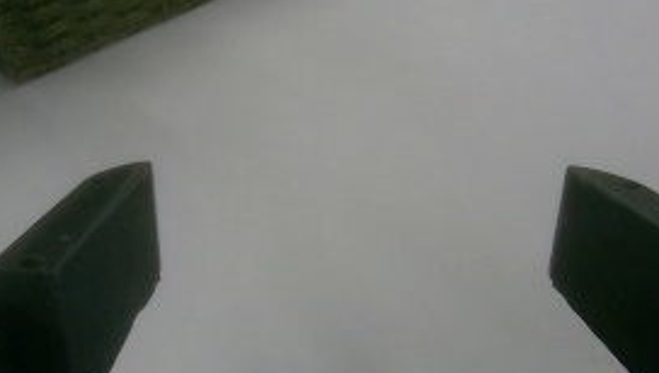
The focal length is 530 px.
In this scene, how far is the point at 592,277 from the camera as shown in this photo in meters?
0.090

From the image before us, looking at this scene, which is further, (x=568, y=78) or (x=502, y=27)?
(x=502, y=27)

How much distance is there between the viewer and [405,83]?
0.318m

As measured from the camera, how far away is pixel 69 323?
6.7 centimetres

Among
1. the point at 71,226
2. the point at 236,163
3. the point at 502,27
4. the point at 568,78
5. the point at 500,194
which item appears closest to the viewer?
the point at 71,226

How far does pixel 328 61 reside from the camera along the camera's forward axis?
33.8 centimetres

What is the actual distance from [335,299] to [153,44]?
239mm

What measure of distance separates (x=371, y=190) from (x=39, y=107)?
0.699ft

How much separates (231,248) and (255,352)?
5.2 cm

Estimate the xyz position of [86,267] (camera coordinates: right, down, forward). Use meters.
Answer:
(-0.033, 0.011, 0.071)

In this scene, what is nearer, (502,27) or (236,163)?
(236,163)

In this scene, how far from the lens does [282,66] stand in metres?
0.335

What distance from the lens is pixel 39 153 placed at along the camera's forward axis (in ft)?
0.938

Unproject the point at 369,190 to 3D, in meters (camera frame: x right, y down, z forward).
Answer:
(0.019, 0.001, 0.258)

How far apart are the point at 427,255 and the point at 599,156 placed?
0.110 meters

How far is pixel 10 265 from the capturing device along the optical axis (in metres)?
0.064

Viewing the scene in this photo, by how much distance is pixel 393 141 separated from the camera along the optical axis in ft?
0.926

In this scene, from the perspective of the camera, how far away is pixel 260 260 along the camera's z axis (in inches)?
9.11

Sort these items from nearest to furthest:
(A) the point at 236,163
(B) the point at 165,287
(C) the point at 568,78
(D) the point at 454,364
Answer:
1. (D) the point at 454,364
2. (B) the point at 165,287
3. (A) the point at 236,163
4. (C) the point at 568,78

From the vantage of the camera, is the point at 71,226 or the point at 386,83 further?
the point at 386,83

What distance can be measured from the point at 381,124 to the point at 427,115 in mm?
27

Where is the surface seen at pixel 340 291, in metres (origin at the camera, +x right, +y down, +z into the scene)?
(0.004, 0.043, 0.220)

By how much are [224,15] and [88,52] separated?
10.0 centimetres
